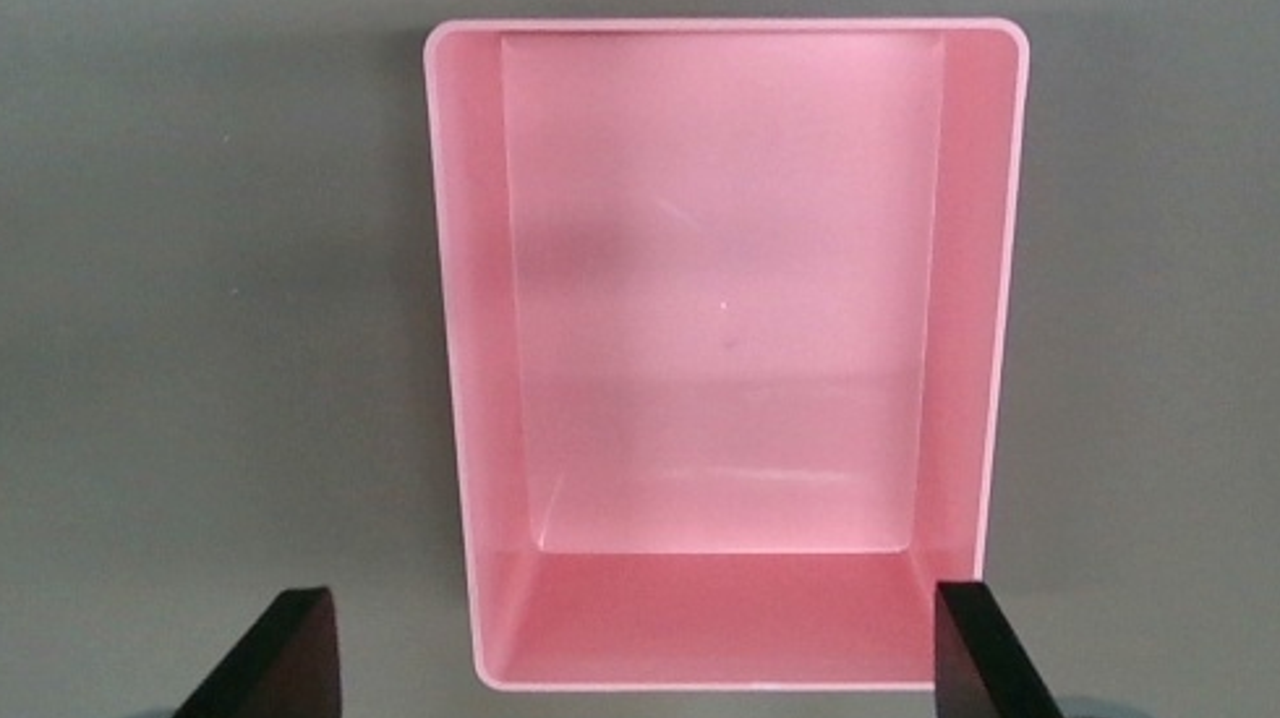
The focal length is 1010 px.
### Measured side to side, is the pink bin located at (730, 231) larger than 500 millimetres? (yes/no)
No

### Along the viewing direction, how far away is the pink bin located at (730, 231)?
About 525 millimetres

